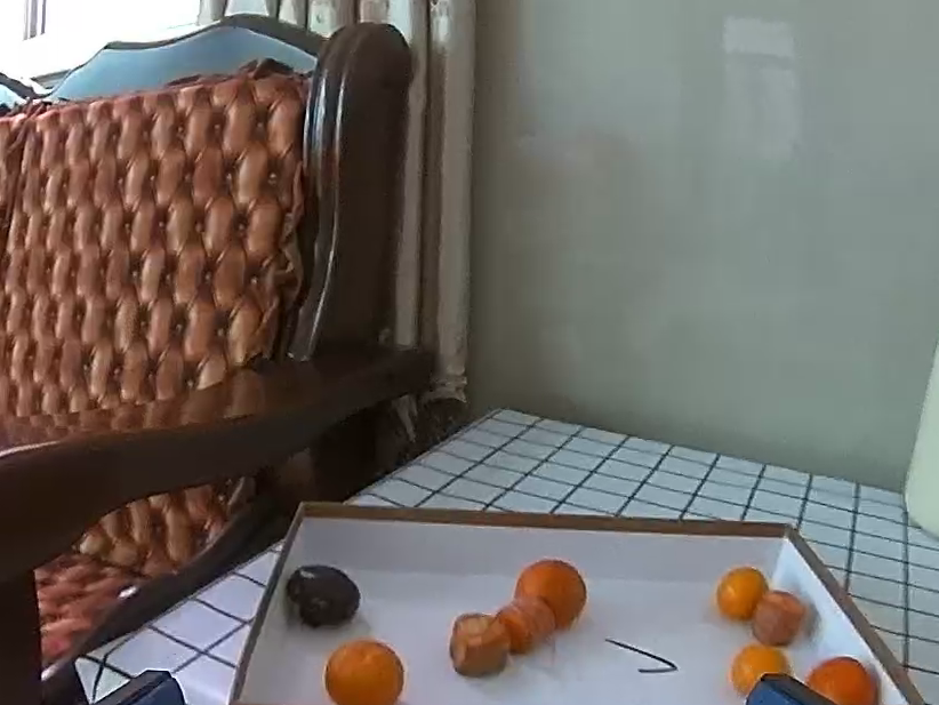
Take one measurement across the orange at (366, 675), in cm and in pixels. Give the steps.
Physical span ≈ 3.8 cm
Edge pixels: (324, 675), (402, 675)
Apparent span = 402 - 324 = 78 px
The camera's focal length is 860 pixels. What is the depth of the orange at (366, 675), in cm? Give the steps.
Distance = focal length * physical span / apparent span = 860 * 3.8 / 78 = 41.9 cm
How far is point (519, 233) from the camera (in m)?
0.877
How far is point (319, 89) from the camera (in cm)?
74.0
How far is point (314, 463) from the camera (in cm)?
77.3
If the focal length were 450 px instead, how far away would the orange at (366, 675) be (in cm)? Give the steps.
Distance = focal length * physical span / apparent span = 450 * 3.8 / 78 = 21.9 cm
